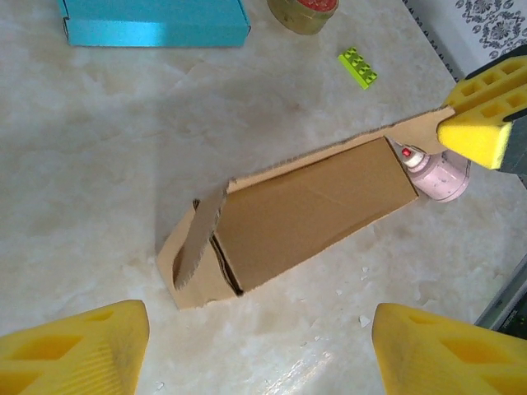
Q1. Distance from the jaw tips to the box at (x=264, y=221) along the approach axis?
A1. around 78 mm

